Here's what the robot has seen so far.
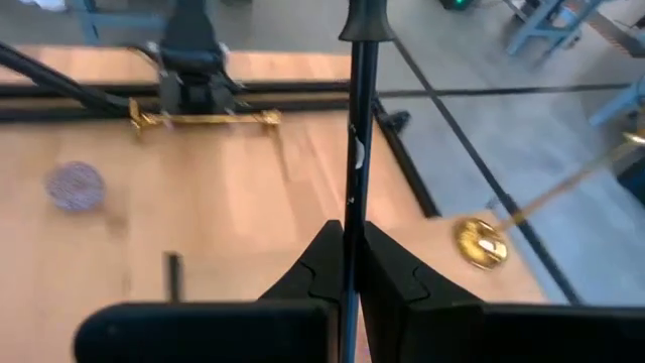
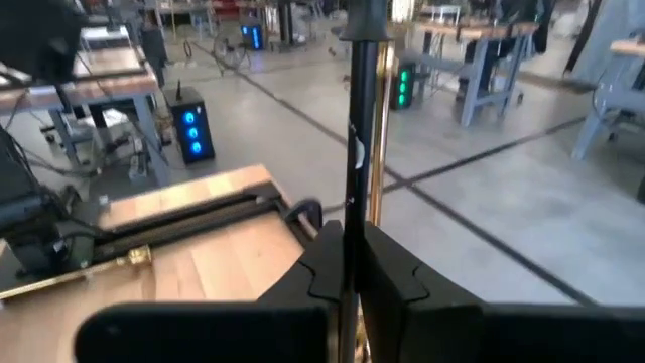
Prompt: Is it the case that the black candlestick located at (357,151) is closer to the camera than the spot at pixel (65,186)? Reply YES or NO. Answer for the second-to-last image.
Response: YES.

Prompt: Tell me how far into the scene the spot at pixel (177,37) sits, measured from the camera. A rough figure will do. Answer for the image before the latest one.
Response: Looks like 47 cm.

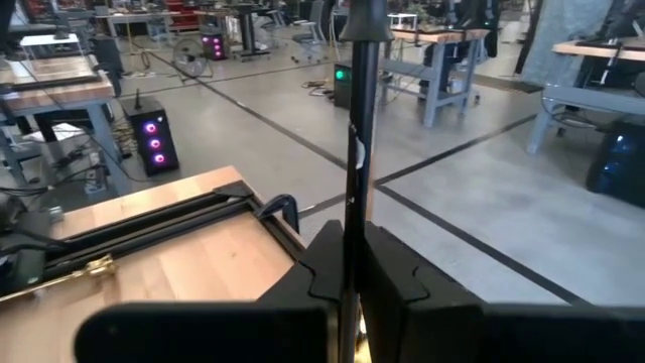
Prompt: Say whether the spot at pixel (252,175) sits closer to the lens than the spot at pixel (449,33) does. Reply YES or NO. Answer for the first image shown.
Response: YES.

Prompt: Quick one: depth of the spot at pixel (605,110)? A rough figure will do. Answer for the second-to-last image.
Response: That's 234 cm.

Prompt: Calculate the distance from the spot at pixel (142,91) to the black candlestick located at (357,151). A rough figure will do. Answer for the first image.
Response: Approximately 62 cm.

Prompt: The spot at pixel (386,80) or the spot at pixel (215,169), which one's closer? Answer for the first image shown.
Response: The spot at pixel (215,169), it seems.

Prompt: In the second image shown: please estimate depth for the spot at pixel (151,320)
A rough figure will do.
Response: The camera is 3 cm from the spot at pixel (151,320).

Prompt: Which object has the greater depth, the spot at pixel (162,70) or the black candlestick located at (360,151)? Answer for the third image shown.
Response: Probably the spot at pixel (162,70).

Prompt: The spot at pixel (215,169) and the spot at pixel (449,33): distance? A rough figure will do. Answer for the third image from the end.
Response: approx 301 cm

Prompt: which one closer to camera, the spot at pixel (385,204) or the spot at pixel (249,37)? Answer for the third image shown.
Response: The spot at pixel (385,204) is closer.

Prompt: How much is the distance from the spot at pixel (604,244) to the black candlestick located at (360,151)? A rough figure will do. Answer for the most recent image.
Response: It comes to 221 cm.

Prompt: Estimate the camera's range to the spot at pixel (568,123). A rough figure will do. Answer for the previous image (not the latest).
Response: I'd estimate 308 cm.

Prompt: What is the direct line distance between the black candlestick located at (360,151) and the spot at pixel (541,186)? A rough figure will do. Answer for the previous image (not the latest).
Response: My estimate is 257 cm.

